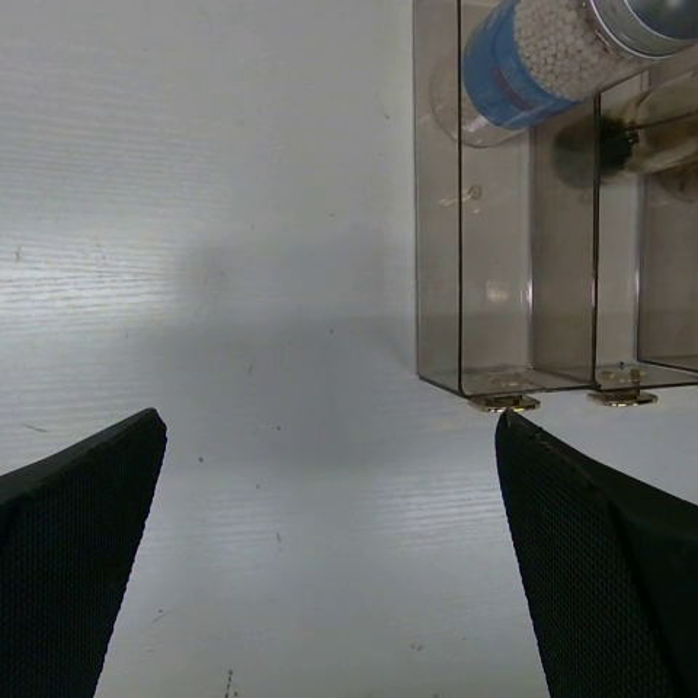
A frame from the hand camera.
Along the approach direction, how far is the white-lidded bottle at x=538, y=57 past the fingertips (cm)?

16.1

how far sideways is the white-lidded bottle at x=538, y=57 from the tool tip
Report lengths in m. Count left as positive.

-0.083

